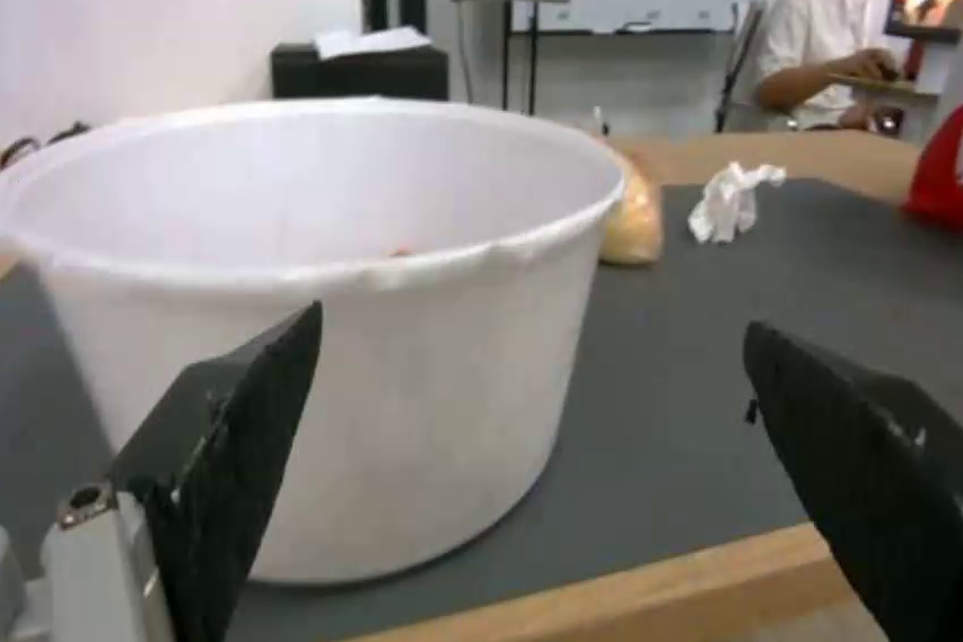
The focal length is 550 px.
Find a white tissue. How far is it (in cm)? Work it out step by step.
Position in the image: (724, 213)
Edges: (707, 182), (755, 215)
Apparent size = √((755 − 707)² + (215 − 182)²) = 58 px
True size ≈ 5.0 cm
Depth = focal length × true size / apparent size = 550 × 5.0 / 58 = 47.4 cm
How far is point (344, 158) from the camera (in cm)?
33.6
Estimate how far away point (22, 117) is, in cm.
65.6
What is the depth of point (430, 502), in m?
0.193
